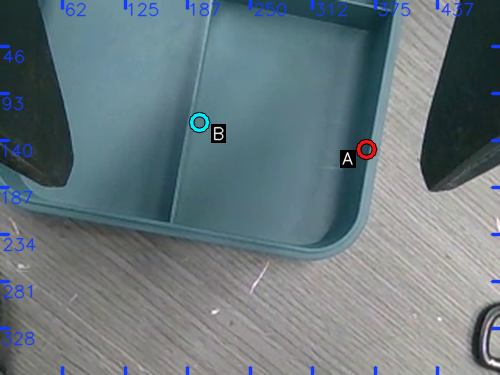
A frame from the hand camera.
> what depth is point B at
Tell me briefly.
The distance from the camera to point B is 27.7 centimetres.
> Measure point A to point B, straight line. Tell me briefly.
The direct distance between point A and point B works out to 7.4 centimetres.
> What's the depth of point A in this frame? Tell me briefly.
In this image, the depth of point A is roughly 25.9 centimetres.
